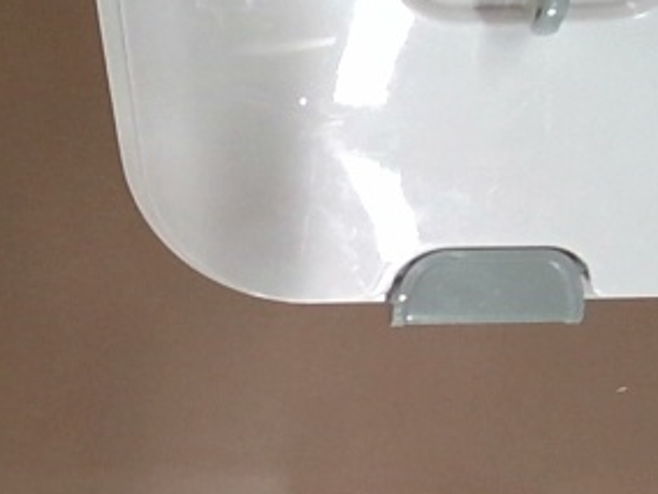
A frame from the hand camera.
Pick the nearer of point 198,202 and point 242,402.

point 198,202

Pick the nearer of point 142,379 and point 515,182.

point 515,182

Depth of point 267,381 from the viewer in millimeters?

536 mm

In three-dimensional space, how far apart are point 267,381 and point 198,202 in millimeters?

269 mm

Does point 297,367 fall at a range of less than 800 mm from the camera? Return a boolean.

true

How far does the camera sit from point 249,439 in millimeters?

563 mm

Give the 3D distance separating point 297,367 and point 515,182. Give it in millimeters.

271 mm

